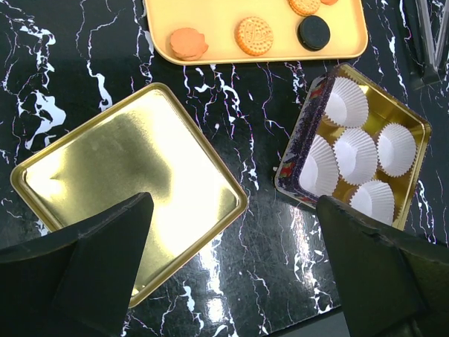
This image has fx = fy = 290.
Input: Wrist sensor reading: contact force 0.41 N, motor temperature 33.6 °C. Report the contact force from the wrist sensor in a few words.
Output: 0.41 N
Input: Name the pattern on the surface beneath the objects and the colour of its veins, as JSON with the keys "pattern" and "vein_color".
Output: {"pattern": "marbled", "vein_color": "white"}
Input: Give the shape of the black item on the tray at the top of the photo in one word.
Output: Round
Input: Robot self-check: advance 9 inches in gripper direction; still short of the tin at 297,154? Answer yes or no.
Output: no
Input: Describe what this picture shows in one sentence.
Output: Two dark gripper fingers reach over a black marbled surface holding an empty gold tray or lid, a gold tin with white paper cups, and a yellow-orange tray with cookie-like items.
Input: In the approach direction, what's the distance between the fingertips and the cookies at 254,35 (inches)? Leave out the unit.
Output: 10.7
